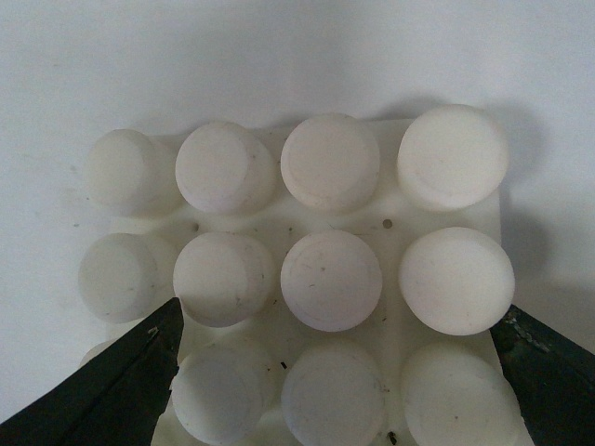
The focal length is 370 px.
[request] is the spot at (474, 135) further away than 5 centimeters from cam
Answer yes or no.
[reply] Yes.
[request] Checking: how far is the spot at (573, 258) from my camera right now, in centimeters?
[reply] Looks like 9.4 centimeters.
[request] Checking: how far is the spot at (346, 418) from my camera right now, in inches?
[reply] I'd estimate 3.4 inches.
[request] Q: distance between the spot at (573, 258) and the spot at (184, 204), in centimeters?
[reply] I get 10.8 centimeters.
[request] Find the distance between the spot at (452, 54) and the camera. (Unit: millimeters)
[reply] Maybe 105 millimeters.
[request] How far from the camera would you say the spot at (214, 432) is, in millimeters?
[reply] Close to 90 millimeters.
